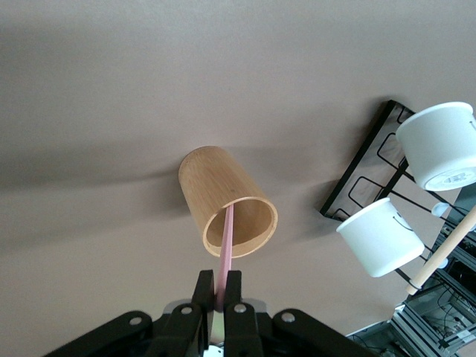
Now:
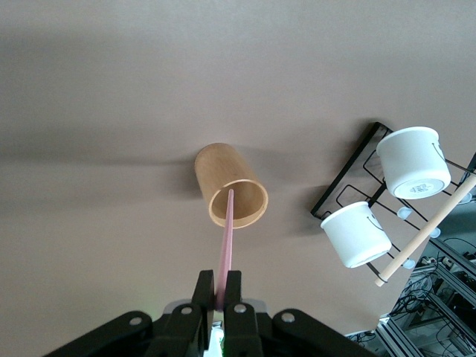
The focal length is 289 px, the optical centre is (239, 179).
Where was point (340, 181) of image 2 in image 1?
[352, 174]
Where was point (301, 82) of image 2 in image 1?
[301, 60]
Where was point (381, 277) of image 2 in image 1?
[413, 284]
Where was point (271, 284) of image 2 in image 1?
[280, 293]
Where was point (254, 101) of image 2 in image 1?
[245, 89]
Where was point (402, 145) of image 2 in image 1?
[432, 127]
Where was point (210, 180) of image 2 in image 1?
[201, 199]
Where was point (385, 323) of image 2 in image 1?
[401, 311]
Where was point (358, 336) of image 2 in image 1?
[373, 327]
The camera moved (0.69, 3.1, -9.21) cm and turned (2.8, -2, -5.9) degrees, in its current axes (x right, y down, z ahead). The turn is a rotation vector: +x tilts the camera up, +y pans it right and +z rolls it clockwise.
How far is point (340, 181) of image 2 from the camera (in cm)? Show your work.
Same point in image 1: (352, 174)
Lens distortion: small
Without the rotation = (352, 174) rotated by (-2.8, 2, 5.9) degrees = (363, 200)
Shift in x = 363 - 340 = 23 px
Pixels from centre = 363 - 239 = 124 px
Depth = (focal length * move right - pixels from centre * move ahead) / shift = (289 * 0.69 - 124 * (-9.21)) / 23 = (199.41 - (-1142.04)) / 23 = 1341.45 / 23 = 58.3 cm
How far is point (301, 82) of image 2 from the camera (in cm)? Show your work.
Same point in image 1: (301, 60)
Lens distortion: small
Without the rotation = (301, 60) rotated by (-2.8, 2, 5.9) degrees = (322, 83)
Shift in x = 322 - 301 = 21 px
Pixels from centre = 322 - 239 = 83 px
Depth = (focal length * move right - pixels from centre * move ahead) / shift = (289 * 0.69 - 83 * (-9.21)) / 21 = (199.41 - (-764.43)) / 21 = 963.84 / 21 = 45.9 cm
